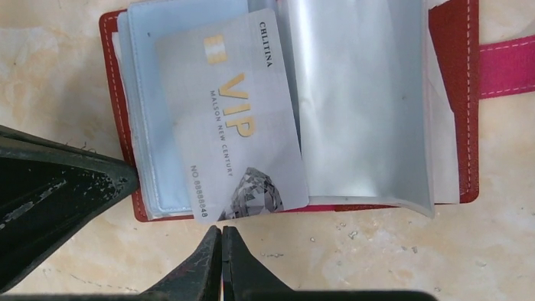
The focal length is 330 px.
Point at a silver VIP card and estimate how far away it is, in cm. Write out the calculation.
Position in the image: (222, 64)
Edge pixels: (213, 23), (250, 215)
Span in the image = √((250 - 213)² + (215 - 23)²) = 196 px
Physical span ≈ 8.5 cm
Depth = focal length · physical span / span in the image = 330 · 8.5 / 196 = 14.3 cm
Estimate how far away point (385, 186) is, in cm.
13.0
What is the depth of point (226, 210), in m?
0.154
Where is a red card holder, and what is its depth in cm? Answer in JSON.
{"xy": [455, 15], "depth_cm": 12.5}
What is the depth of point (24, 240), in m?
0.133
